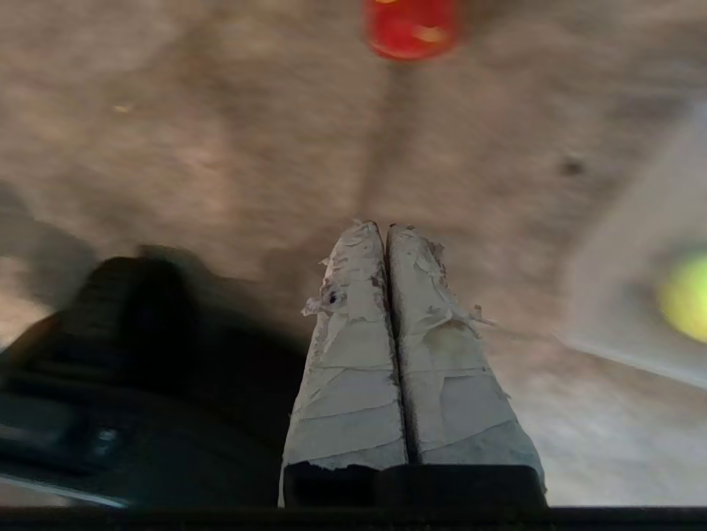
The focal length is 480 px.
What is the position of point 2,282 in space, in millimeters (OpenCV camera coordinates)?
(-469, 23, 618)

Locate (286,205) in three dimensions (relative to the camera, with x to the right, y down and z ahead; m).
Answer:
(-0.061, -0.053, 0.425)

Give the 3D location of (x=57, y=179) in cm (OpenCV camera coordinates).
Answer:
(-29.4, -8.5, 46.2)

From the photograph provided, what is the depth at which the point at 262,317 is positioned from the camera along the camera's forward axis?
548 millimetres

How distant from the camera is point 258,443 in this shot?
15.49 inches

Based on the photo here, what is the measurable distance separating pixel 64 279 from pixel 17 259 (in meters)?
0.061

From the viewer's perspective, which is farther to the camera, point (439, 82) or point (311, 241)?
point (311, 241)

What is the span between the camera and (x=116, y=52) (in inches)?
13.93

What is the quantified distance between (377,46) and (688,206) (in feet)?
0.827

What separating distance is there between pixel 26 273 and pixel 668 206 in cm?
69.2

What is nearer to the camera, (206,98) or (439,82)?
(439,82)

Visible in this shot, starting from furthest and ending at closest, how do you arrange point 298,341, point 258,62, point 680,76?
point 298,341 > point 258,62 > point 680,76

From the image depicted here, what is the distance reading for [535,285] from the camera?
1.401 ft

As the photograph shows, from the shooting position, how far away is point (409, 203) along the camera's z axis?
395 millimetres

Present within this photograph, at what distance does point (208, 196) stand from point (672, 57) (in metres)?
0.361

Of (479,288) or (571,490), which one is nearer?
(479,288)

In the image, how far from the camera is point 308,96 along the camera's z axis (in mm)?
348

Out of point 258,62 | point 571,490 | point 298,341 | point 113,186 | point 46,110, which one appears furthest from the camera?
point 571,490

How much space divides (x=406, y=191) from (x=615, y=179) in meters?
0.151

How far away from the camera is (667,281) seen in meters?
0.370

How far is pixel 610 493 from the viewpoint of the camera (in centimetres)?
66.4

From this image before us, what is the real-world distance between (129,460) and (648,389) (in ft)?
1.611

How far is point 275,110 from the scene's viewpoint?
0.361 metres
